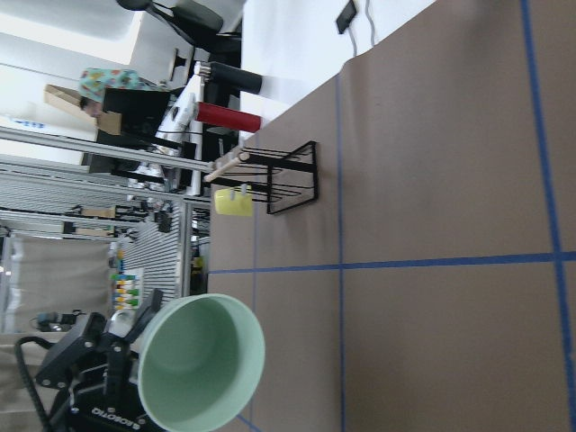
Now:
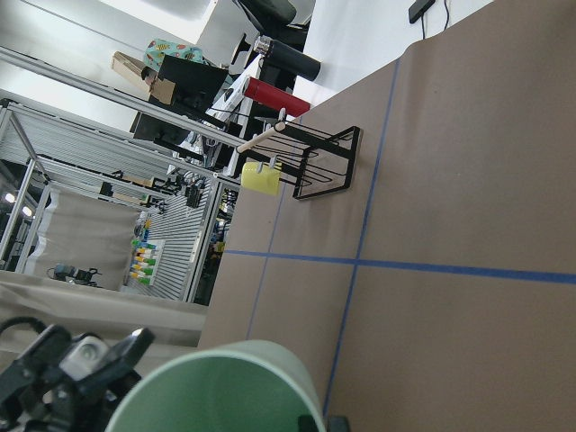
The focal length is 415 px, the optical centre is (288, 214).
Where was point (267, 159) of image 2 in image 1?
[237, 185]
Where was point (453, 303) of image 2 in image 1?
[431, 292]
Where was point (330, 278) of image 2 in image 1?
[319, 284]
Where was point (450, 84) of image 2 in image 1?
[389, 96]
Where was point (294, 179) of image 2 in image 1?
[265, 197]
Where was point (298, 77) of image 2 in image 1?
[242, 93]
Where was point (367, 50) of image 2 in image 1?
[305, 60]
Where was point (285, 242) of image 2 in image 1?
[269, 256]
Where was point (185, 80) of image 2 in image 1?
[130, 108]
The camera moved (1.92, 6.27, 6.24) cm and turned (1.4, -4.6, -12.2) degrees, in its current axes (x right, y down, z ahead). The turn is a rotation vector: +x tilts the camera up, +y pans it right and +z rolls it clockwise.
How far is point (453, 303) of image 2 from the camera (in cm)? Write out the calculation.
Same point in image 1: (431, 292)
Lens distortion: small
Without the rotation = (431, 292) rotated by (-1.4, 4.6, 12.2) degrees = (448, 338)
Shift in y = 338 - 303 = 35 px
Pixels from centre = 338 - 214 = 124 px
Depth = (focal length × move down - pixels from centre × move ahead) / shift = (415 × 6.27 - 124 × 6.24) / 35 = (2602.05 - 773.76) / 35 = 1828.29 / 35 = 52.2 cm
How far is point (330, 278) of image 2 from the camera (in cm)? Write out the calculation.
Same point in image 1: (319, 284)
Lens distortion: small
Without the rotation = (319, 284) rotated by (-1.4, 4.6, 12.2) degrees = (336, 304)
Shift in y = 304 - 278 = 26 px
Pixels from centre = 304 - 214 = 90 px
Depth = (focal length × move down - pixels from centre × move ahead) / shift = (415 × 6.27 - 90 × 6.24) / 26 = (2602.05 - 561.6) / 26 = 2040.45 / 26 = 78.5 cm
